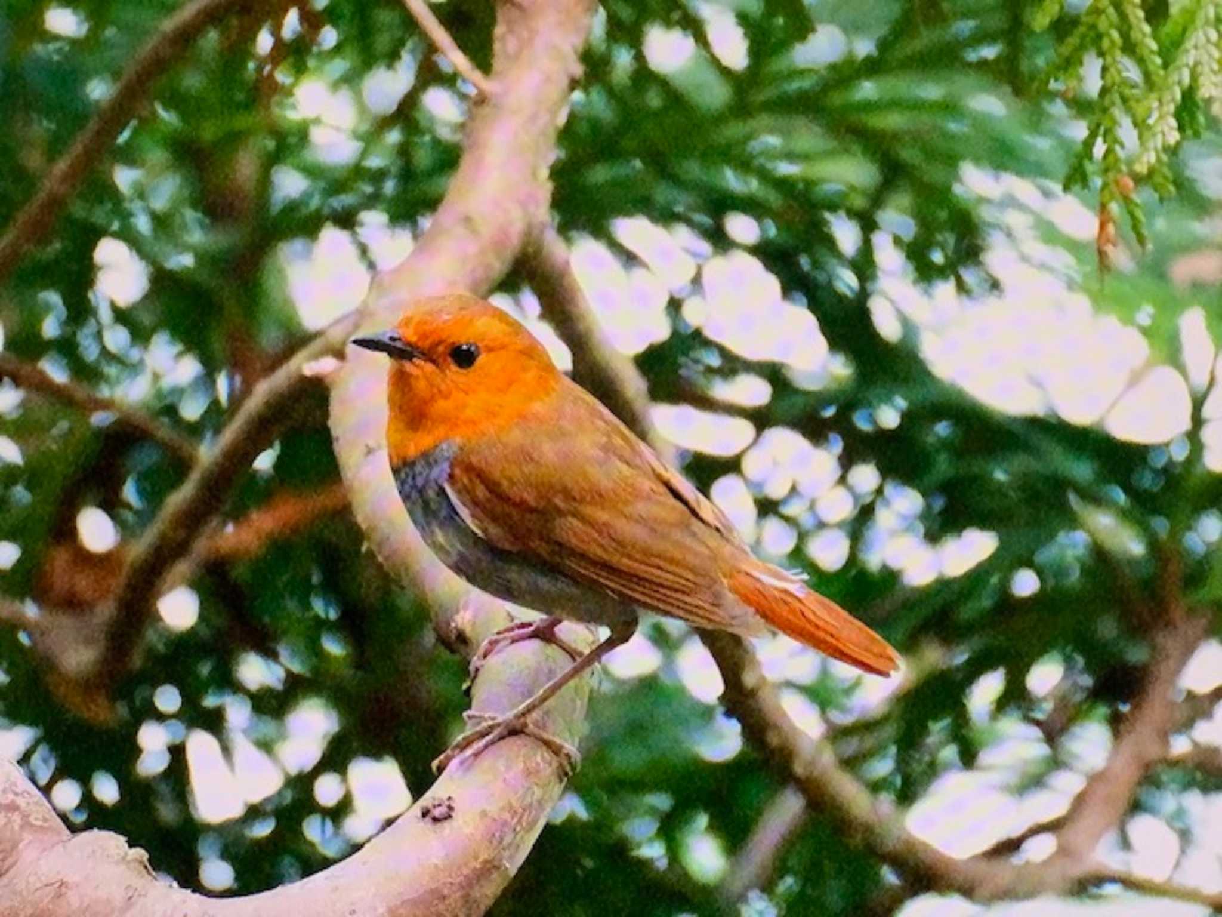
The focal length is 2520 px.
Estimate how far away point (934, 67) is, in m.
0.680
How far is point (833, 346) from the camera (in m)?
0.695
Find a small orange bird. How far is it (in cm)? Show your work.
Position in the image: (568, 504)
Opposite edges: (352, 342), (887, 673)
Span in the image = sqrt((887 - 352)**2 + (673 - 342)**2) = 629 px
True span ~ 13.5 cm
Distance from the camera = focal length * true span / span in the image = 2520 * 13.5 / 629 = 54.1 cm
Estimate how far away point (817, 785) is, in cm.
63.8
